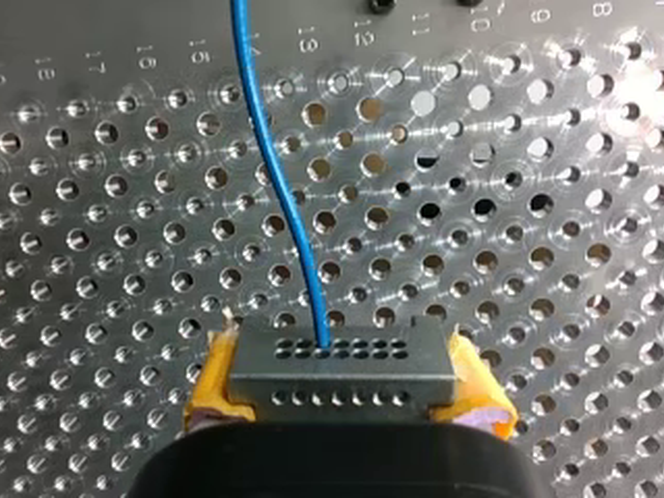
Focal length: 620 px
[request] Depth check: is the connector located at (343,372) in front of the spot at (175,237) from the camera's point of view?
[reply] Yes
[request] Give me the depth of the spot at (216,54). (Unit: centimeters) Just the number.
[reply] 23.0
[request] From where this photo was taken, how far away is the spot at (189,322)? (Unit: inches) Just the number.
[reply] 10.2
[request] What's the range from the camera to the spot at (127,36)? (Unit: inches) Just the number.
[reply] 9.1
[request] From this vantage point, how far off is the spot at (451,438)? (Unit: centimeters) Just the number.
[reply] 8.4
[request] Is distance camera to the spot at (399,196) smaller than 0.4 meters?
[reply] Yes
